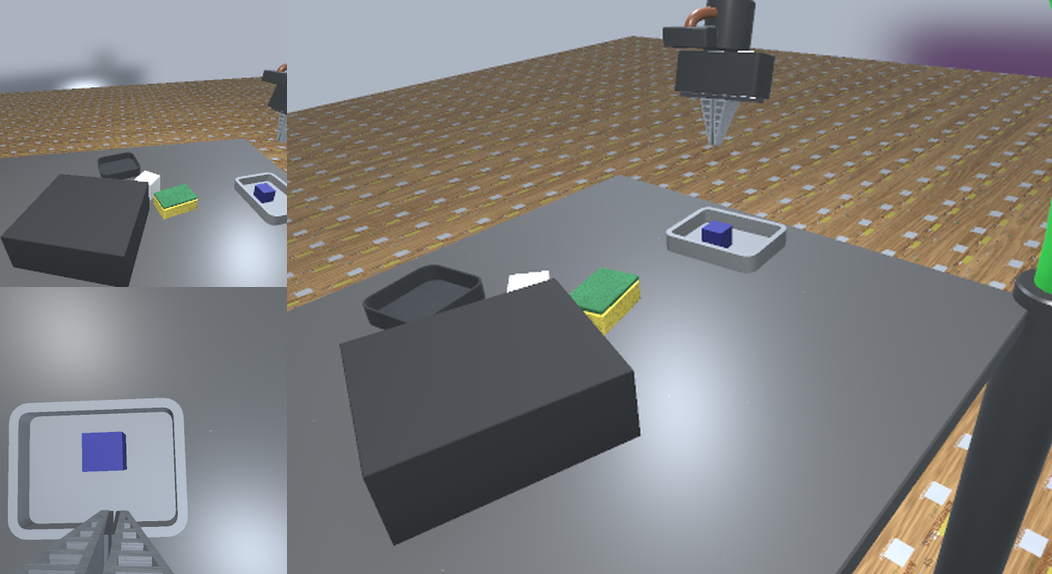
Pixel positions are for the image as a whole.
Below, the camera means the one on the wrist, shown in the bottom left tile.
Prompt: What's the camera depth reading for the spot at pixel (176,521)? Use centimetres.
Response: I'd say 22.8 cm.

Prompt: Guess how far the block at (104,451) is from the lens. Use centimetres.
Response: Its depth is about 22.8 cm.

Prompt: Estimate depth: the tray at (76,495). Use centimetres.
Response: 25.6 cm from the camera.

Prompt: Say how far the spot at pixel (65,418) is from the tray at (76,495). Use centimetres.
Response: Close to 6.9 cm.

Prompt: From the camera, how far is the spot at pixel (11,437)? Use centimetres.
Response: It's roughly 24.1 cm from the lens.

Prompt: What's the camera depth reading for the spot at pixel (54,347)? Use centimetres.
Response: Somewhere near 27.4 cm.

